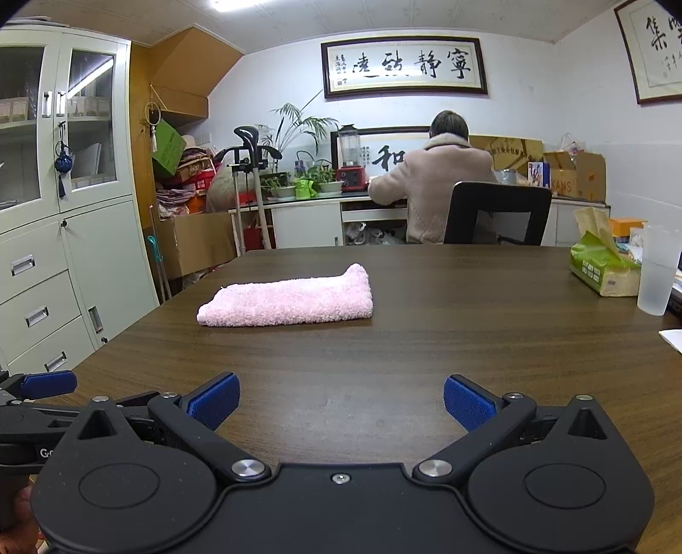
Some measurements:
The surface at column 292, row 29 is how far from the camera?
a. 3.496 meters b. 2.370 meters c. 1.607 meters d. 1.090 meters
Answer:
c.
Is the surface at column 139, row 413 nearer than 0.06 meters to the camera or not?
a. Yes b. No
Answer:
b.
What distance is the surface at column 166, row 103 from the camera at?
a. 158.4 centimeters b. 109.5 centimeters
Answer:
a.
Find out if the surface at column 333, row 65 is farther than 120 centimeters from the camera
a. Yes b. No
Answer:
a.
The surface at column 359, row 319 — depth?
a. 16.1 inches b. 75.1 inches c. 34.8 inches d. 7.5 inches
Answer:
a.
